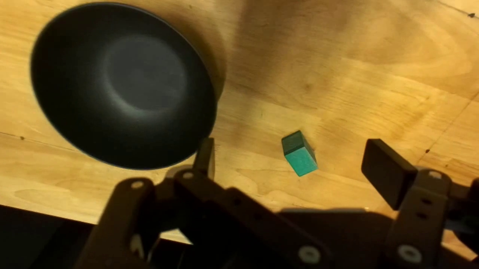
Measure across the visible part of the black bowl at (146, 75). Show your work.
Physical size ≈ 16.0 cm
Edges: (76, 147), (169, 25)
Size in the image = √((169 - 76)² + (147 - 25)²) = 153 px
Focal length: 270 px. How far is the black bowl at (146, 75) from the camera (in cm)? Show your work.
Depth = focal length · physical size / size in the image = 270 · 16.0 / 153 = 28.2 cm
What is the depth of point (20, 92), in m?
0.33
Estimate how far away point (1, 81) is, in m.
0.32
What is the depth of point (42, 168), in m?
0.39
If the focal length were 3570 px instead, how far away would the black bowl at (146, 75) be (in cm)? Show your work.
Depth = focal length · physical size / size in the image = 3570 · 16.0 / 153 = 373.3 cm
